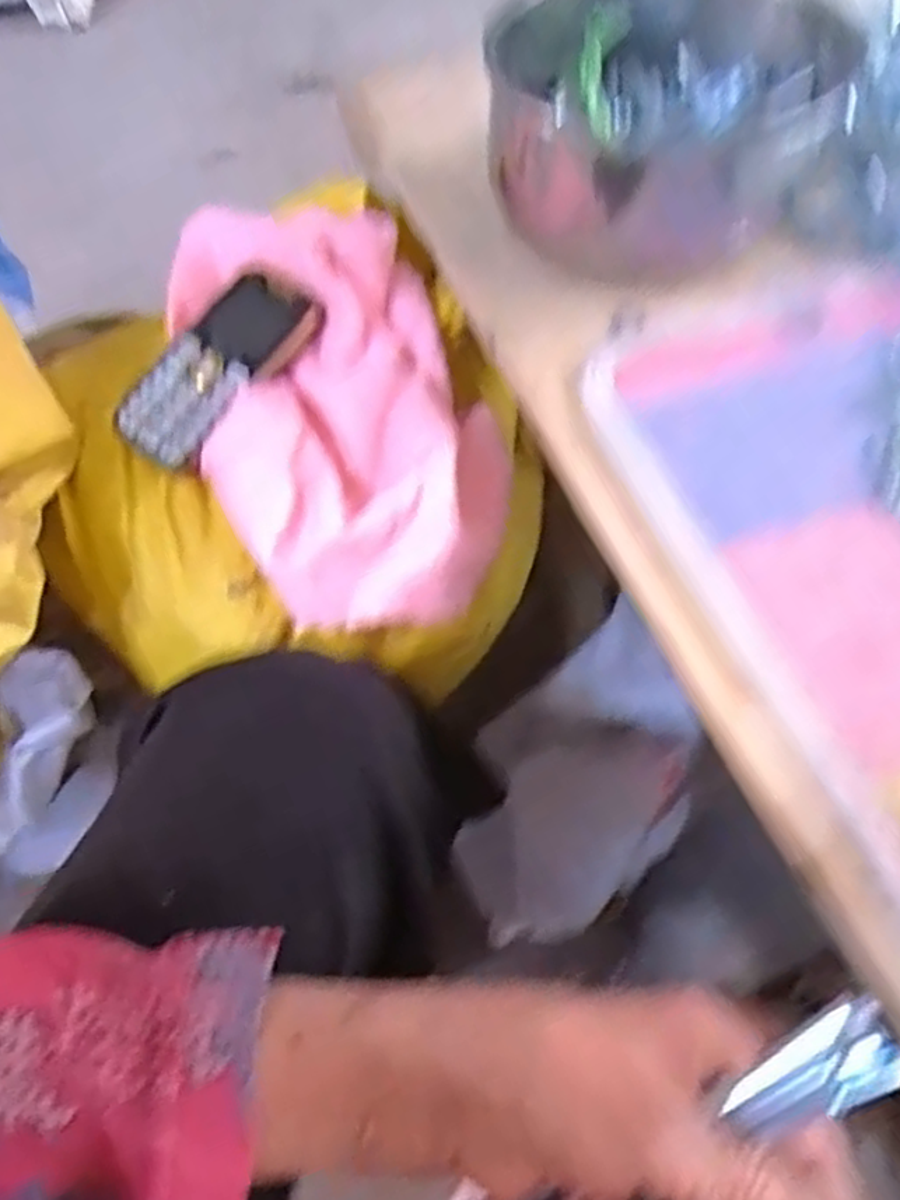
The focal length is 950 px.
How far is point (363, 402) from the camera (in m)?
0.469
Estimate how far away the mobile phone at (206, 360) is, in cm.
52.0
